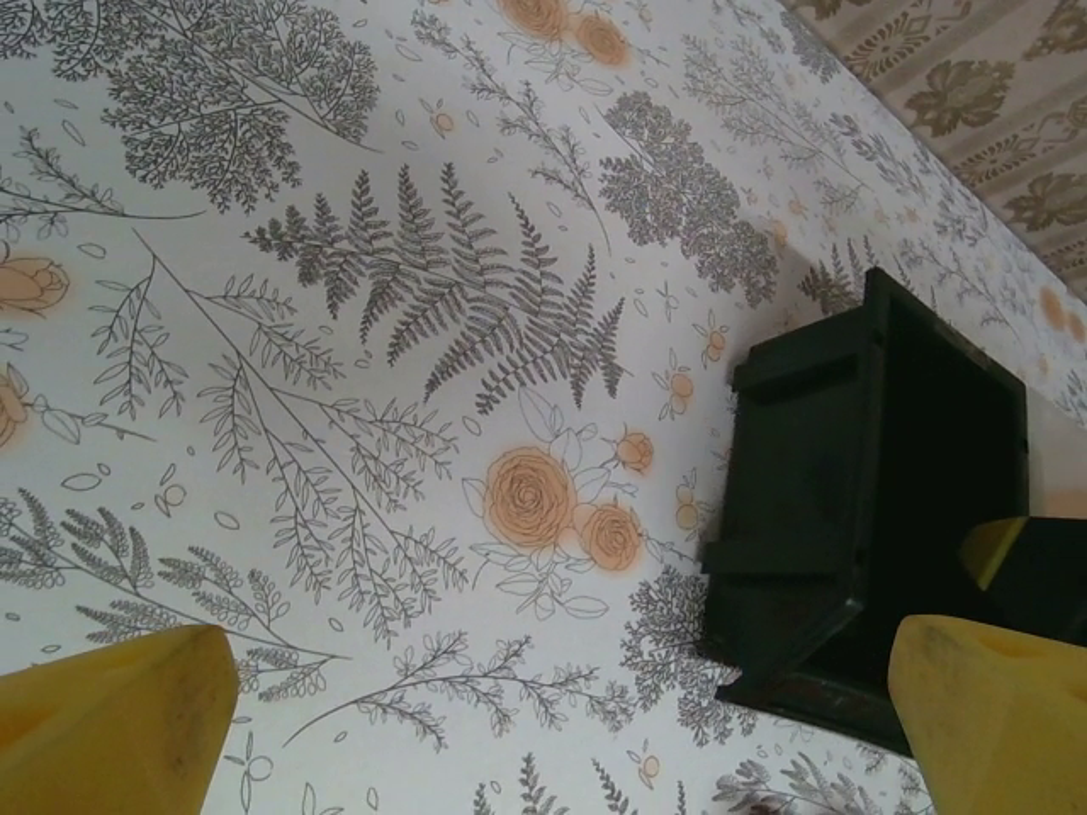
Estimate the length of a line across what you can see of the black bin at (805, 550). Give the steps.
Actual size ≈ 18.0 cm
Edge pixels: (835, 729), (906, 290)
Apparent size = √((906 - 835)² + (729 - 290)²) = 445 px
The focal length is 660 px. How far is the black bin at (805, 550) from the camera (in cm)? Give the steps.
Distance from the camera = focal length × actual size / apparent size = 660 × 18.0 / 445 = 26.7 cm
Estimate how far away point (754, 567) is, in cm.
26.6
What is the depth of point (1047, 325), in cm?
53.7
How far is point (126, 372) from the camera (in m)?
0.197
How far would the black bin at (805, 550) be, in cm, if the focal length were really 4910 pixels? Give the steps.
Distance from the camera = focal length × actual size / apparent size = 4910 × 18.0 / 445 = 198.6 cm
